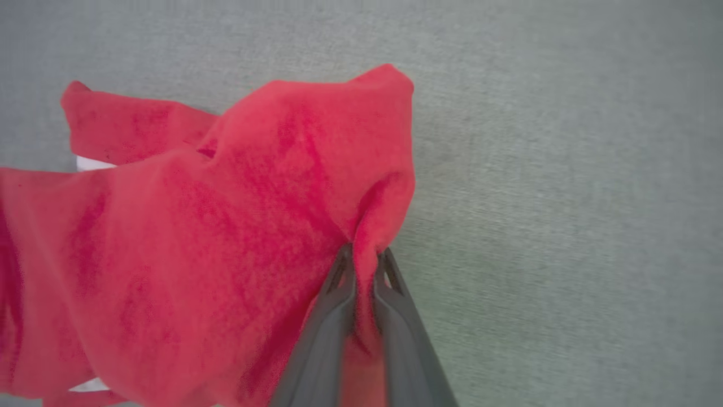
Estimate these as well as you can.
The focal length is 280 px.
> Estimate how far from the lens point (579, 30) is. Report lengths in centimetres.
About 18.0 centimetres
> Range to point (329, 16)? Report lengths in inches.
About 7.2 inches
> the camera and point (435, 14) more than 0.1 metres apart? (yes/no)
Yes
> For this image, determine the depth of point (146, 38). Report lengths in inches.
About 7.4 inches
